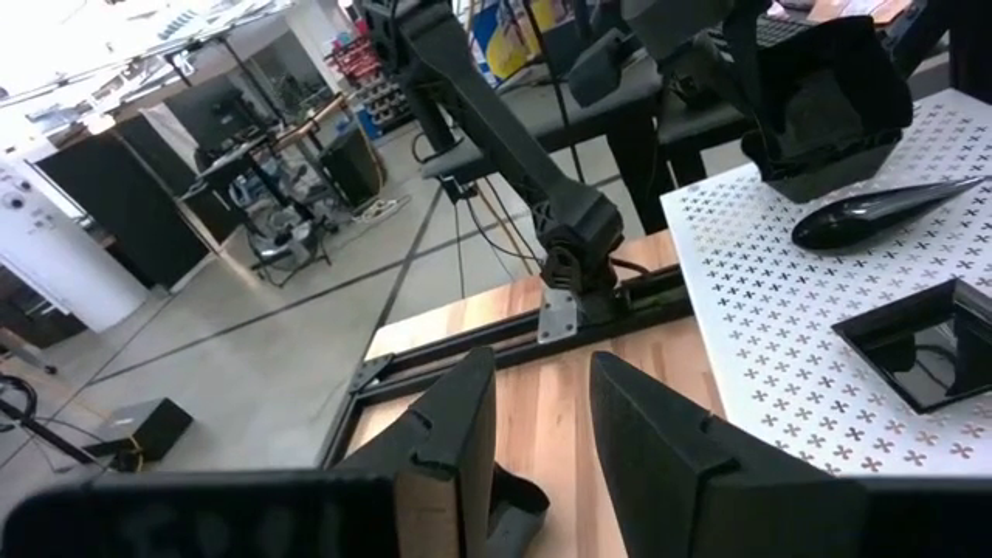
I need the approach-axis distance from the fingertips to the small black square plate near <921, 338>.
A) 32.1 cm
B) 19.5 cm
C) 11.8 cm
D) 7.2 cm
C
Is the small black square plate near <921, 338> on the left or right of the gripper as seen in the photo?
A) right
B) left
A
